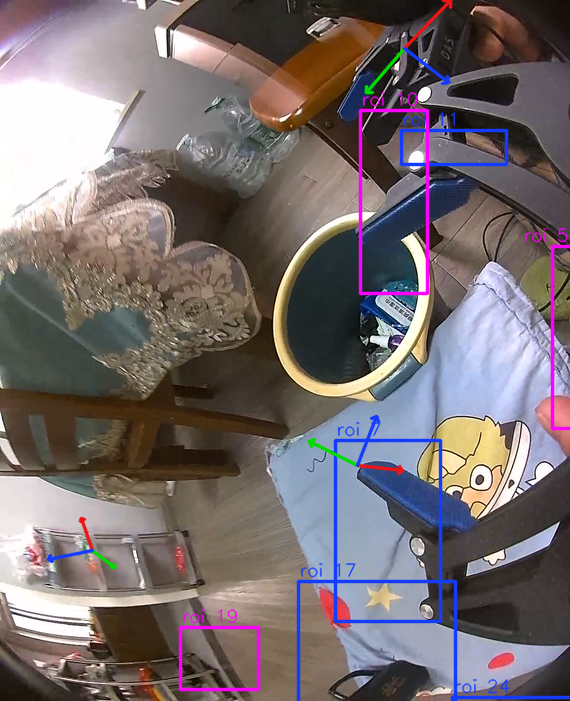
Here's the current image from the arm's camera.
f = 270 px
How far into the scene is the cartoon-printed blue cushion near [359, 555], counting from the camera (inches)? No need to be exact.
Approximately 11 inches
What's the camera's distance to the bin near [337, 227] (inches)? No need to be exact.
Approximately 15 inches
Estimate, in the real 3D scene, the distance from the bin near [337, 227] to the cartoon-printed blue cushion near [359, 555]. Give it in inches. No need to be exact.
Approximately 19 inches
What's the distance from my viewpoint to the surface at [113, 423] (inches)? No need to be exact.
Approximately 20 inches
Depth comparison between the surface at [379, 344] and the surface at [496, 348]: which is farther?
The surface at [379, 344]
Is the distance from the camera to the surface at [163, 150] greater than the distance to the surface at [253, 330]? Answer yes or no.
Yes
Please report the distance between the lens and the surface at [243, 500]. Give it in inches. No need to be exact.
Approximately 34 inches
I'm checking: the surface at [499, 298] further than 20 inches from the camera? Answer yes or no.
No
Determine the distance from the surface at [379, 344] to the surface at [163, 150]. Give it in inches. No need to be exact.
Approximately 57 inches
